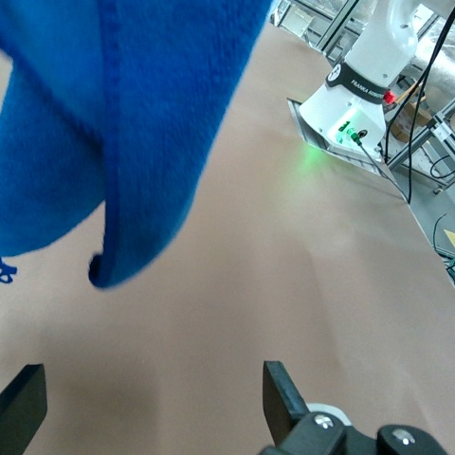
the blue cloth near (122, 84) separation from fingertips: 119 mm
